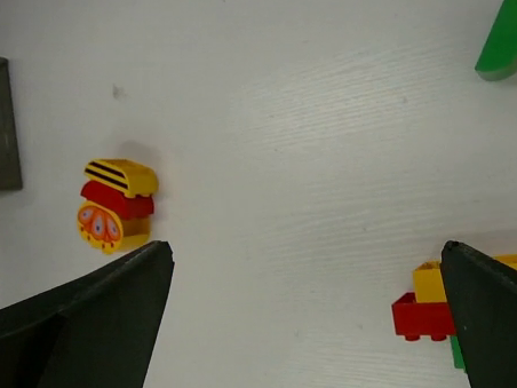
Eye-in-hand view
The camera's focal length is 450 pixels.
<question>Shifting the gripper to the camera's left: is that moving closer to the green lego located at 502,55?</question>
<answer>No</answer>
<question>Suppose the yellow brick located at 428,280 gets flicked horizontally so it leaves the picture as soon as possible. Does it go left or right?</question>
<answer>Right</answer>
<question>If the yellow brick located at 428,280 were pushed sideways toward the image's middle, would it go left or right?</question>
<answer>Left</answer>
